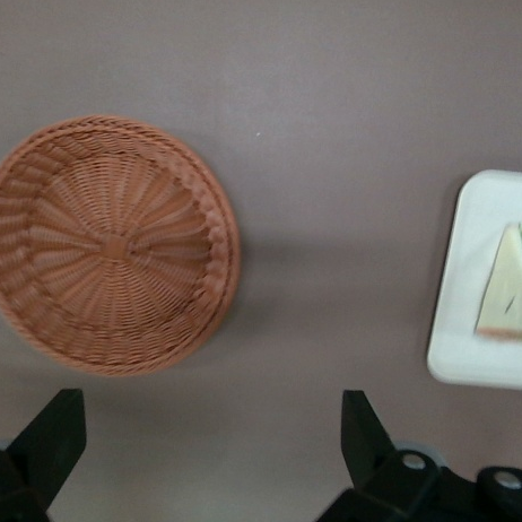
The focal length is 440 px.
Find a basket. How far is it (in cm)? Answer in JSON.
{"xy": [109, 234], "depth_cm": 52.2}
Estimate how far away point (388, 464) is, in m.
0.103
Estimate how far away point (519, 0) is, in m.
0.475
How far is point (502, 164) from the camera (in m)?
0.512
